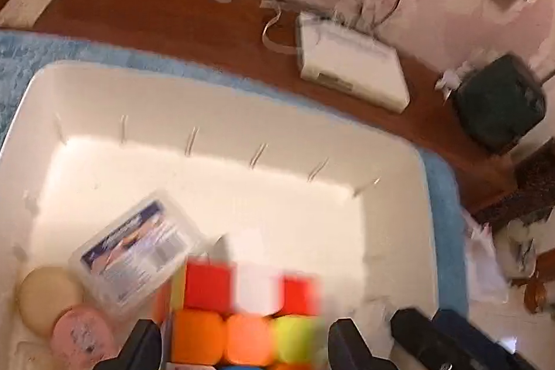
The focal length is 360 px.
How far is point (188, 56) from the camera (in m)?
0.728
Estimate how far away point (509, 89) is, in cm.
79.9
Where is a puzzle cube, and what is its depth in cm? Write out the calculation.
Pixel: (240, 347)
Edges: (249, 366), (251, 314)
Span in the image = √((251 - 249)² + (366 - 314)²) = 52 px
Real span ≈ 3.1 cm
Depth = focal length × real span / span in the image = 360 × 3.1 / 52 = 21.5 cm
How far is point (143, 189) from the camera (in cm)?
28.7
